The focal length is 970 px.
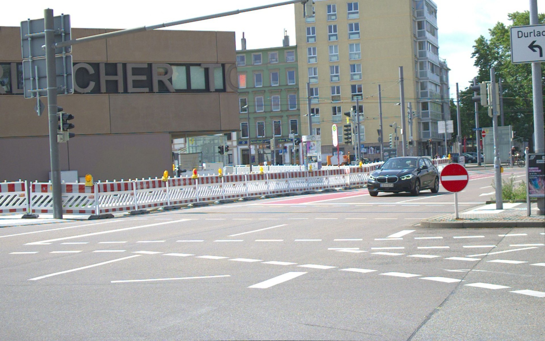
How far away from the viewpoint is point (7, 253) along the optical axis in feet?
53.0

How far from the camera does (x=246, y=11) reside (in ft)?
87.6

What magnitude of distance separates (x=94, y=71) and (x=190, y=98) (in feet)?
15.2

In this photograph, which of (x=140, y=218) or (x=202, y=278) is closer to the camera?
(x=202, y=278)

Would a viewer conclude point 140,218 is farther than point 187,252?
Yes

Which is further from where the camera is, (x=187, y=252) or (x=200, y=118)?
(x=200, y=118)

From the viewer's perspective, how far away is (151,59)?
44.1 metres

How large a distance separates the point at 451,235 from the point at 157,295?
8056 mm

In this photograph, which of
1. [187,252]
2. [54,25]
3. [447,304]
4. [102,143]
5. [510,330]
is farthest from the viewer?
[102,143]

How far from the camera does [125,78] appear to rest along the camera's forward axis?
43.5 m

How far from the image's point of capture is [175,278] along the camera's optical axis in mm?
12201

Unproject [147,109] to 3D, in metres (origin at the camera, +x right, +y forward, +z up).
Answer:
(-5.58, 44.01, 2.56)

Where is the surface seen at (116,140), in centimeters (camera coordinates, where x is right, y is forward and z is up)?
(-685, 4321, 116)

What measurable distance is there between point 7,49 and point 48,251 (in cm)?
2661

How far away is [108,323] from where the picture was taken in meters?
8.97

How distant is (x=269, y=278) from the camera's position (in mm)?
12094

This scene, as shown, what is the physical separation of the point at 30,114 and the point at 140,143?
5.10m

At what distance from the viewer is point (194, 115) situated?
1774 inches

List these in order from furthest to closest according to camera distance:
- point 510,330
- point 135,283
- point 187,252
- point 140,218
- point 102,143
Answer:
point 102,143, point 140,218, point 187,252, point 135,283, point 510,330

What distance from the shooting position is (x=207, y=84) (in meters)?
45.7

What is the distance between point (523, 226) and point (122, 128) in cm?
2777

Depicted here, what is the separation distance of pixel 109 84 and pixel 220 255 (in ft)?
96.1

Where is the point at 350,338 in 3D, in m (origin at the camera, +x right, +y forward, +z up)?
(0.65, 7.92, -1.39)
